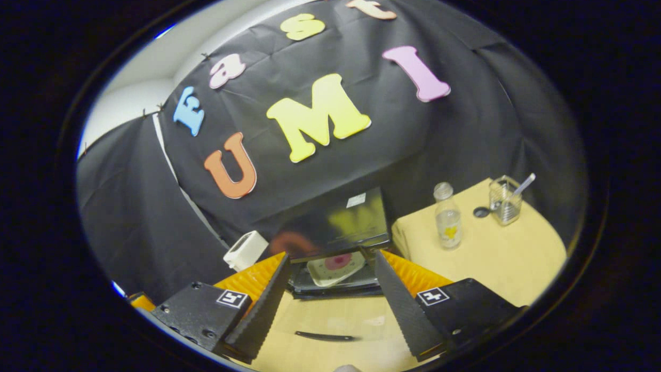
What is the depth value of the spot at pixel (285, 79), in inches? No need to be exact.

22 in

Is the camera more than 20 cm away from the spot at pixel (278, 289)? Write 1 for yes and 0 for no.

0

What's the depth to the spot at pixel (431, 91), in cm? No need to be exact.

44 cm

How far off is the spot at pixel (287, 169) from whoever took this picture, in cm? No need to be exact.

66 cm

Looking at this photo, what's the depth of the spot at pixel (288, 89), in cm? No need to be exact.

58 cm

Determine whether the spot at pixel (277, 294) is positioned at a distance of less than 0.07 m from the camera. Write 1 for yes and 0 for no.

0

